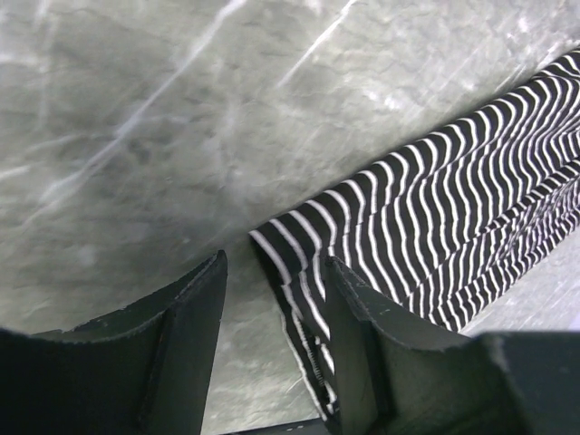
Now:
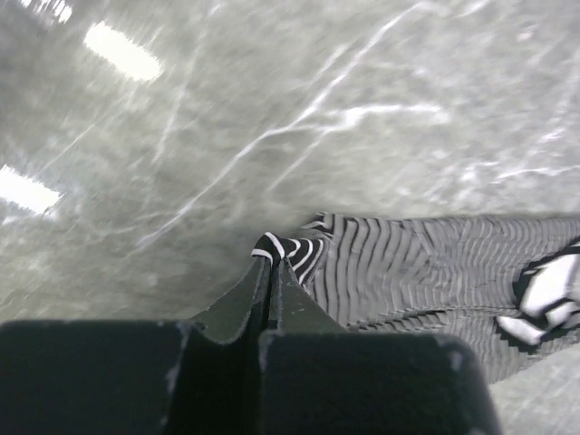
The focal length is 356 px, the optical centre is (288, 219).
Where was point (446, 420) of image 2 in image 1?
on the gripper
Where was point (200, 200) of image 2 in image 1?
[157, 107]
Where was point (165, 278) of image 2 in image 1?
[110, 251]
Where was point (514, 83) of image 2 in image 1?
out of view
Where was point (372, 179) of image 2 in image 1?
[431, 67]
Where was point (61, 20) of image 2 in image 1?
out of view
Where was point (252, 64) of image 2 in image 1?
out of view
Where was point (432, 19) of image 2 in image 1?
out of view
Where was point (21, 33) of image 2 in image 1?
out of view
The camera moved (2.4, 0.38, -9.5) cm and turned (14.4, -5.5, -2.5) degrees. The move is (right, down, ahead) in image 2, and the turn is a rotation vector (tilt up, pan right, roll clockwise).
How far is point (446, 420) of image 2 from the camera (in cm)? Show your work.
Match in image 1: it moves with the camera, so can't triangulate
Depth by eye ~ 2.9 cm
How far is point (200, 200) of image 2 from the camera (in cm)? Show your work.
Match in image 1: (157, 107)
Lens distortion: small
Corrected for the turn = (157, 107) rotated by (-14.4, 5.5, 2.5) degrees = (202, 197)
Disparity in y = 197 - 200 = -3 px, too small to triangulate
Depth by eye ~ 21.7 cm
